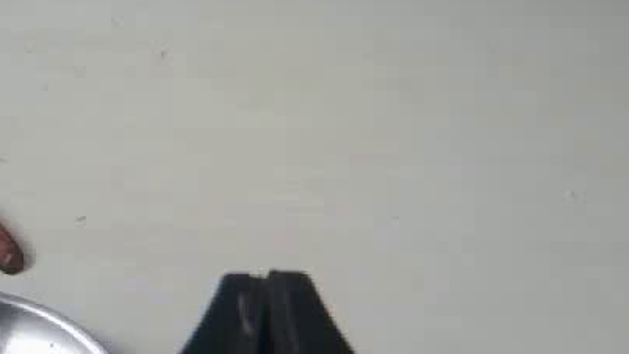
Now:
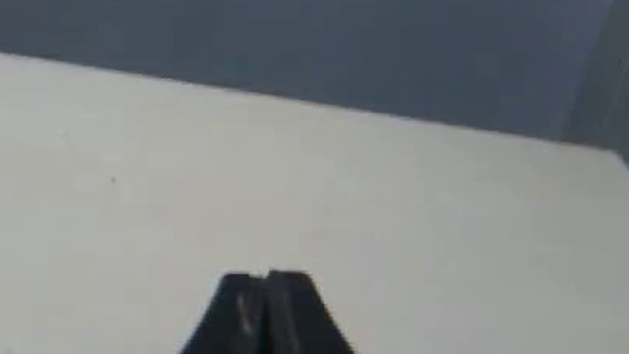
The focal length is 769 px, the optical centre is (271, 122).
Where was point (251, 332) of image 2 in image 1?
on the gripper
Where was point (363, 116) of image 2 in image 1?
out of view
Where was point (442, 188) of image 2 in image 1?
[505, 21]
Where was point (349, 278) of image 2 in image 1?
[414, 118]
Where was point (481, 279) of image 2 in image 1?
[554, 106]
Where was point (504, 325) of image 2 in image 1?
[582, 147]
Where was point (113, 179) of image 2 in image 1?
[162, 50]
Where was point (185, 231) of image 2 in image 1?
[240, 91]
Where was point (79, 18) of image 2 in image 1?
out of view
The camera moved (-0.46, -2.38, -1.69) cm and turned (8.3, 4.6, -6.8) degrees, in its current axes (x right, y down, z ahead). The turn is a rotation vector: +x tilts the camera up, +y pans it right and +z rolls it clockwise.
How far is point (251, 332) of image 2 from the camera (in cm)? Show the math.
Match in image 1: it moves with the camera, so can't triangulate
Estimated depth ≈ 9.5 cm
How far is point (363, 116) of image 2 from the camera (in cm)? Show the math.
Match in image 1: out of view, so can't triangulate
Estimated depth ≈ 69.8 cm
